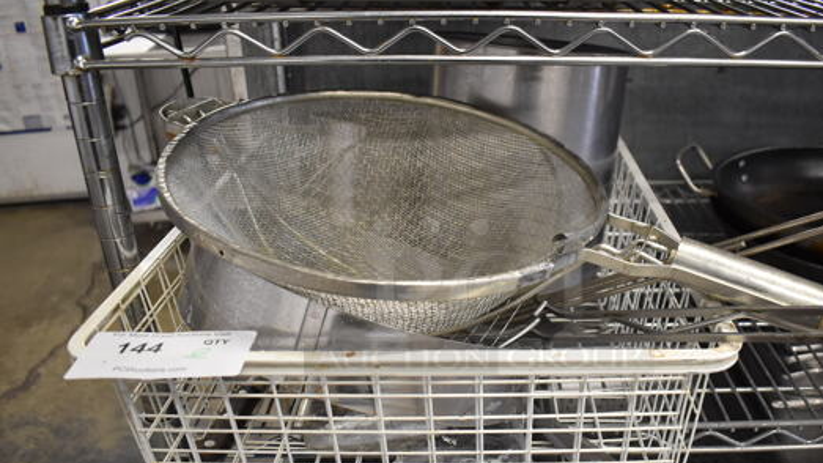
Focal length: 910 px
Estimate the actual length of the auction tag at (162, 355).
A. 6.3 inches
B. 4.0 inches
B. 4.0 inches
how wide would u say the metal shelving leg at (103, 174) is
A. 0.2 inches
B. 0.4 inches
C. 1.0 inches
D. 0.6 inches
C. 1.0 inches
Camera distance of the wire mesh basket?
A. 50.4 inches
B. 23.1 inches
B. 23.1 inches
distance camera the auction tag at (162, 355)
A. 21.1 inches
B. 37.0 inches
A. 21.1 inches
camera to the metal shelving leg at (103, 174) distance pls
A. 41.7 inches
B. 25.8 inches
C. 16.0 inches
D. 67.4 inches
B. 25.8 inches
